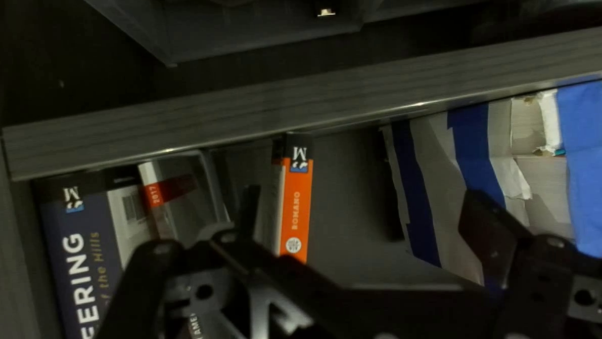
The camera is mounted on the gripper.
> depth of the thin orange book marked ROMANO near (295,205)
Use cm.
Roughly 18.8 centimetres.
> depth of the dark blue book near (81,257)
Use cm.
Roughly 18.7 centimetres.
> depth of the surface at (59,62)
Use cm.
Roughly 24.1 centimetres.
> depth of the surface at (587,208)
Use cm.
Roughly 30.0 centimetres.
> depth of the surface at (444,325)
Use cm.
Roughly 8.6 centimetres.
> depth of the surface at (234,38)
Use cm.
Roughly 53.5 centimetres.
> Is the surface at (84,186) more in the foreground than the surface at (492,93)?
Yes.
> What's the straight distance from the thin orange book marked ROMANO near (295,205) over to the dark blue book near (81,257) in cm?
Roughly 11.2 centimetres.
